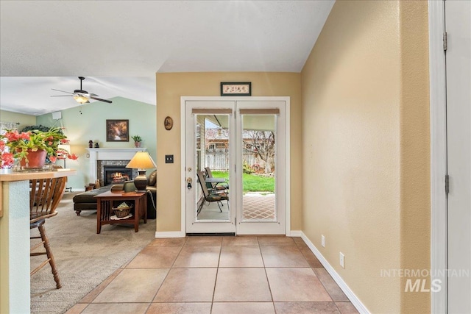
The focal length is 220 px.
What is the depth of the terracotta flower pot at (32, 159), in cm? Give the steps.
Endpoints: (20, 161), (45, 160)
Physical size ≈ 17.6 cm
Apparent size = √((45 − 20)² + (161 − 160)²) = 25 px
Distance from the camera = focal length × physical size / apparent size = 220 × 17.6 / 25 = 154.9 cm
